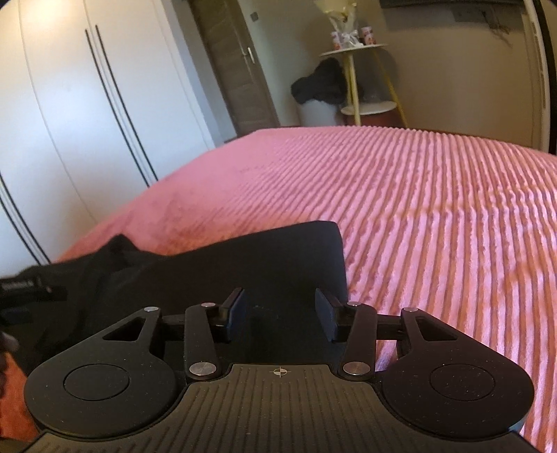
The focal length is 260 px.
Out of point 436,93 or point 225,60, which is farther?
point 225,60

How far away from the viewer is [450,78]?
118.2 cm

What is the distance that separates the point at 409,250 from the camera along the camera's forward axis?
0.203 m

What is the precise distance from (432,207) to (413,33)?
5.651 feet

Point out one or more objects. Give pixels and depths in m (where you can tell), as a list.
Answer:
- pants (278,257)
- bedspread (435,227): 0.214 m
- small white label (12,285)

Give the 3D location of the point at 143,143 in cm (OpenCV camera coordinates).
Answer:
(-77.0, -51.2, 123.3)

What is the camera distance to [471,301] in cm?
14.3

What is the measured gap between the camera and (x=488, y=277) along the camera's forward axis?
15.2cm

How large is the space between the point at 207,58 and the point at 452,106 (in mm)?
2978

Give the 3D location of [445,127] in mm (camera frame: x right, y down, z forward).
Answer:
(1115, -743, 1419)

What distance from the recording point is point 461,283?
0.519 feet

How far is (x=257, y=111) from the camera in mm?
2792

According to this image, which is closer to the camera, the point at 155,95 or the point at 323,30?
the point at 155,95

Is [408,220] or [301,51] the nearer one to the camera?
[408,220]

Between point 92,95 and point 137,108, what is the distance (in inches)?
11.52

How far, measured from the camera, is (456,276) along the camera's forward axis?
0.541 ft

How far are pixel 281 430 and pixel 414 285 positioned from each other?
16.6 centimetres

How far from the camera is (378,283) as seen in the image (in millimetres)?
187
